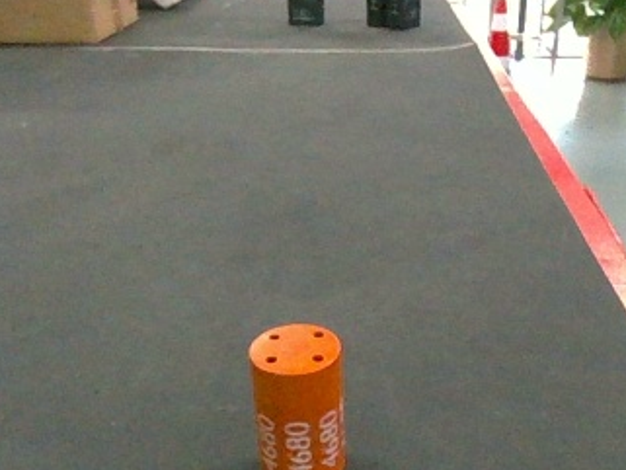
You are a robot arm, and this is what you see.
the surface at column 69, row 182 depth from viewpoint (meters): 0.869
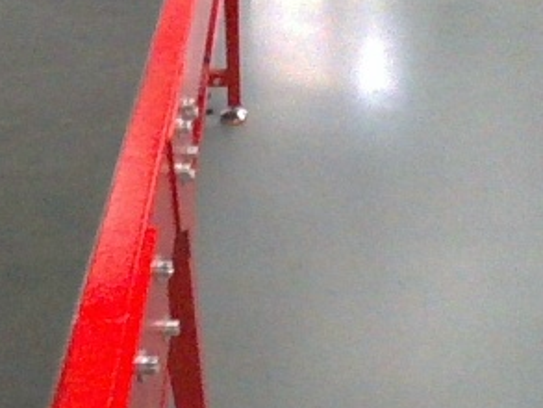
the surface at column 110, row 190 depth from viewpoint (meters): 0.558
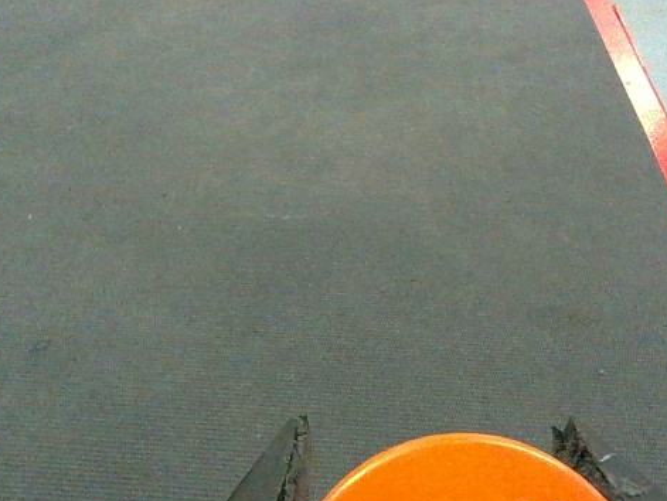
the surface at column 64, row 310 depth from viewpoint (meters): 0.338
